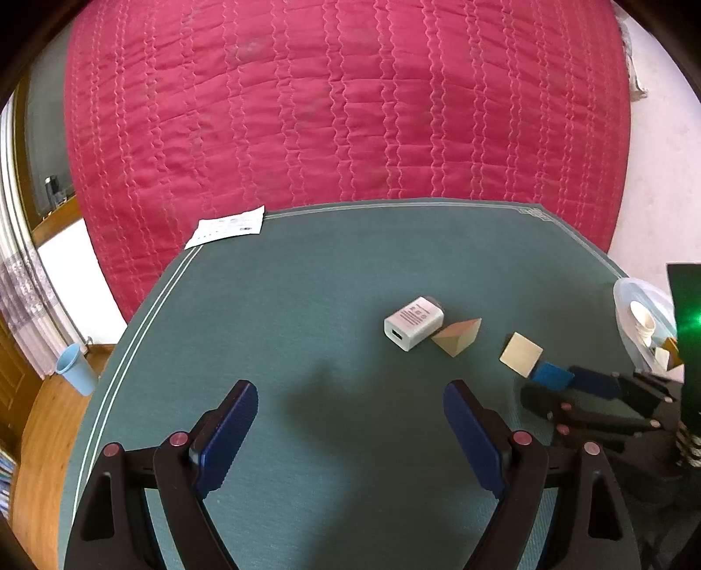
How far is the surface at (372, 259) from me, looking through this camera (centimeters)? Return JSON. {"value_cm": 33.1}
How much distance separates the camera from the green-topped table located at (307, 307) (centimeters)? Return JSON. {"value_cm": 26.7}
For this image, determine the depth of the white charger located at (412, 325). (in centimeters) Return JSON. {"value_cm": 21.0}
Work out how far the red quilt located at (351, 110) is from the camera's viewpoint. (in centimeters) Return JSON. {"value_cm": 41.7}
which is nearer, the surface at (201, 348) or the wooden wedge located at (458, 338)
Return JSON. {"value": "wooden wedge located at (458, 338)"}
